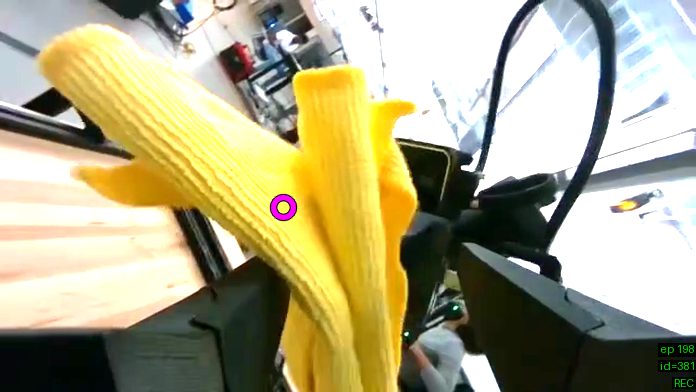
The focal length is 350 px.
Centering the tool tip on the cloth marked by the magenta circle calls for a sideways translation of 3 centimeters to the left.
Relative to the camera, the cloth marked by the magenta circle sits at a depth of 8 centimeters.
